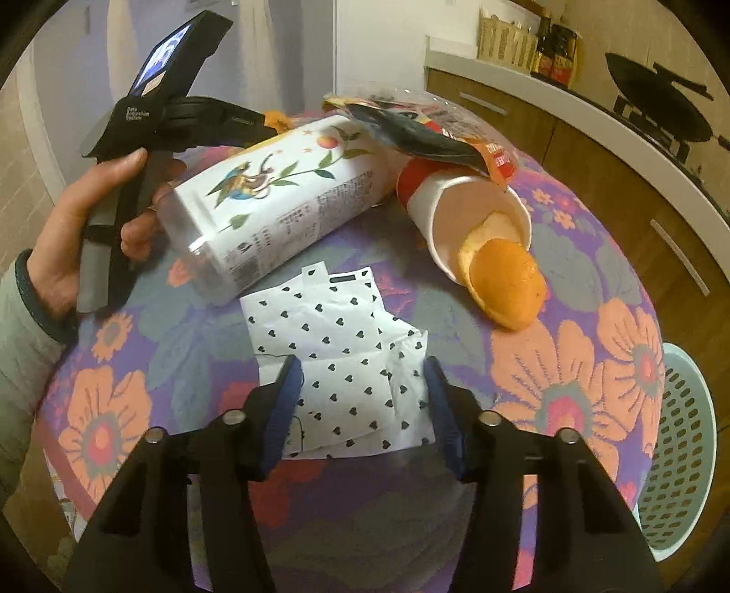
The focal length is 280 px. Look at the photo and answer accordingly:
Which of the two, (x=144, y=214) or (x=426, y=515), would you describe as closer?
(x=426, y=515)

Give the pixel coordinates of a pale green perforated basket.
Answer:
(680, 451)

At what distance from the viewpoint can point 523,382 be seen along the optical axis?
120 millimetres

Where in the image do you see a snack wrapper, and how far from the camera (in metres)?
(434, 136), 0.103 metres

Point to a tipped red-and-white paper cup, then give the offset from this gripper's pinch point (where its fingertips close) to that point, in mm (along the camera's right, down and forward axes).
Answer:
(456, 205), offset (43, -79, -7)

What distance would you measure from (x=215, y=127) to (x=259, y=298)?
113 mm

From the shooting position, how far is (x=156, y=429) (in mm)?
63

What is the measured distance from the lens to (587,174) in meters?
0.313

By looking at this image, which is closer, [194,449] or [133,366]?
[194,449]

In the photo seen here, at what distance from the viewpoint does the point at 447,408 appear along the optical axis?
0.085 meters

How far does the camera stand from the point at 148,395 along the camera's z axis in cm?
11.3

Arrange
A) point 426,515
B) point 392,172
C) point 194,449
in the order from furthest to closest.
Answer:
point 392,172 > point 426,515 > point 194,449

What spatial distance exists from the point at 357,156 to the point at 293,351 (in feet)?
0.359

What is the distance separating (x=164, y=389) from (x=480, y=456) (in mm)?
149

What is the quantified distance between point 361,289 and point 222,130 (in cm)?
13.7

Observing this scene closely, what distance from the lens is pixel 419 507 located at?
0.292 feet

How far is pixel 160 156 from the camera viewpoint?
5.32 inches

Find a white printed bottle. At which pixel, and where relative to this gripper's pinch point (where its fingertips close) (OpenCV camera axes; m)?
(283, 200), offset (-0.038, -0.081, -0.006)

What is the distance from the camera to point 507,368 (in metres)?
0.125

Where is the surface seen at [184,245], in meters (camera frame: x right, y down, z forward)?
(-0.079, -0.022, 0.104)

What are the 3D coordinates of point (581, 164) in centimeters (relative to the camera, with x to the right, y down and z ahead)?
(35.7, -21.6, 31.8)
